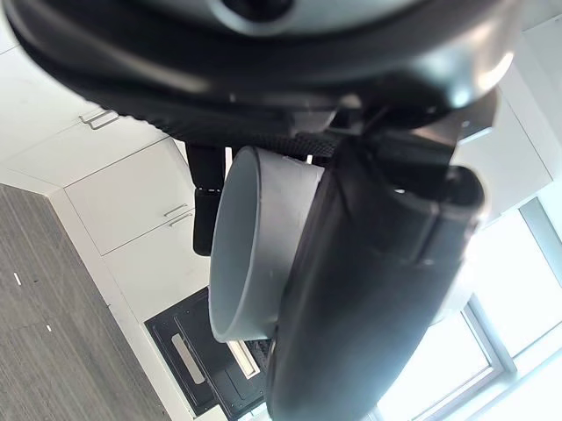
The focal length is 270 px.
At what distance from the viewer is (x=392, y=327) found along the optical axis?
63 mm

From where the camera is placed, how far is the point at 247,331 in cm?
8.9

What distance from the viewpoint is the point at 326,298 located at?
6.3 cm

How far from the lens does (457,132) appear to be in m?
0.054

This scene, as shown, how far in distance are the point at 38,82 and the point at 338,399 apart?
123.2cm

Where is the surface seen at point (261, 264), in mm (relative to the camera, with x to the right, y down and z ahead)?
(-10, 14, 82)

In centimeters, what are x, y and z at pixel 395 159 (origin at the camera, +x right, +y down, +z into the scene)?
(2.0, -1.2, 5.3)

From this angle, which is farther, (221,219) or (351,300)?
(221,219)

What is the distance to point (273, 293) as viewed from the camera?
0.085 meters

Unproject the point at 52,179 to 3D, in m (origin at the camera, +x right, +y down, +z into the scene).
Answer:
(-1.161, -0.198, 1.279)

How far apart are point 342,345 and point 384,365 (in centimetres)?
1.2

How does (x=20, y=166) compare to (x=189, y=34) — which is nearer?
(x=189, y=34)

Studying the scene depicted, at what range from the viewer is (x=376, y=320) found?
6.2 centimetres

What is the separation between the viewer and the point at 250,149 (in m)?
0.101

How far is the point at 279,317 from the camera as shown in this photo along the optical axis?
8.3 cm

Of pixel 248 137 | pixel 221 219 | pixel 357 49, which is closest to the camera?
pixel 357 49

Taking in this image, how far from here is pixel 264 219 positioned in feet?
0.271

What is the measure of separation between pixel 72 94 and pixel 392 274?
1.285 metres

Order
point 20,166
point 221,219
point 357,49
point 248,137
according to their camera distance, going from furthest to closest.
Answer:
point 20,166 → point 221,219 → point 248,137 → point 357,49

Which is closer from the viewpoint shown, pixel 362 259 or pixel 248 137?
pixel 362 259

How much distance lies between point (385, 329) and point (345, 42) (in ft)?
0.196

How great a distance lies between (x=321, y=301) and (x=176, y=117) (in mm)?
53

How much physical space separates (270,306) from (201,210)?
9.2cm
